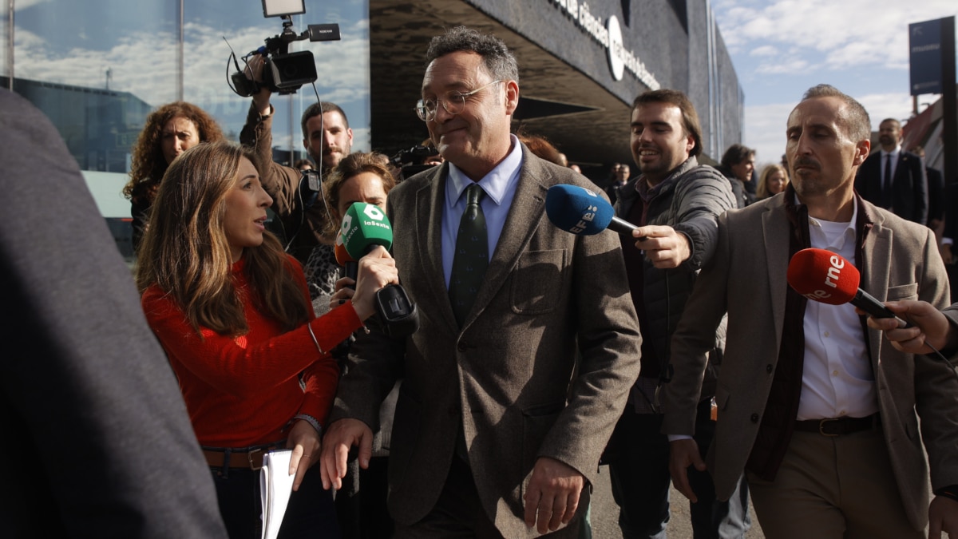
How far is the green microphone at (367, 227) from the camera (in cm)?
210.2
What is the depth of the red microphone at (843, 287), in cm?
198.0
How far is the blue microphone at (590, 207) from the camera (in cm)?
195.8
